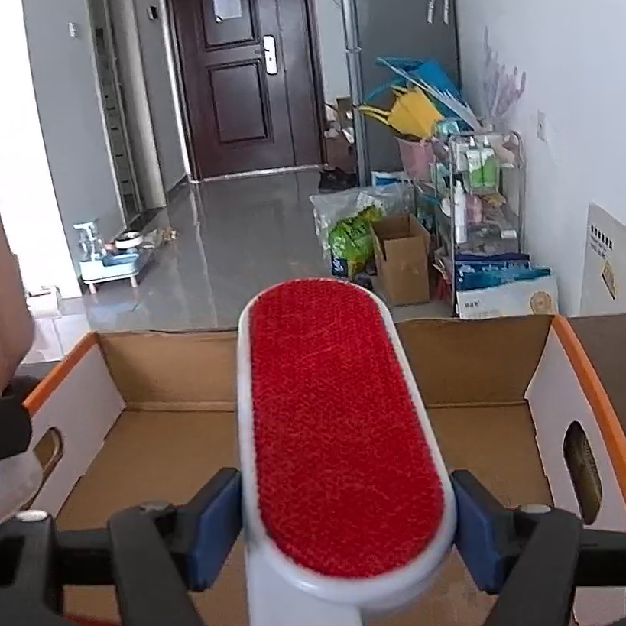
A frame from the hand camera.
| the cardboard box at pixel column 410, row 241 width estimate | 7.8 in. |
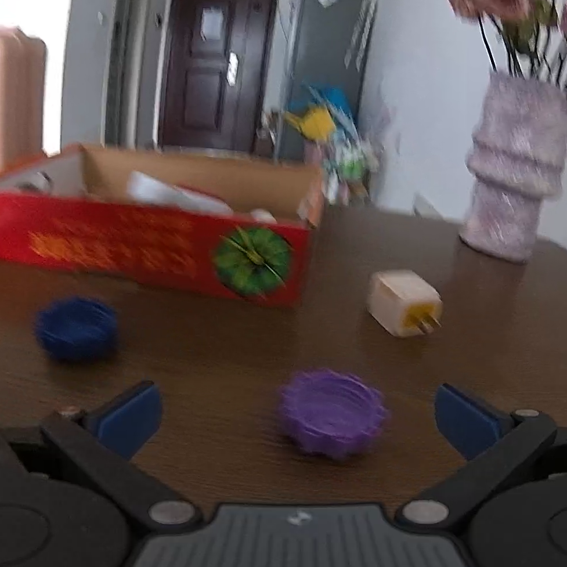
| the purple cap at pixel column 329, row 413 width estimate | 2.0 in. |
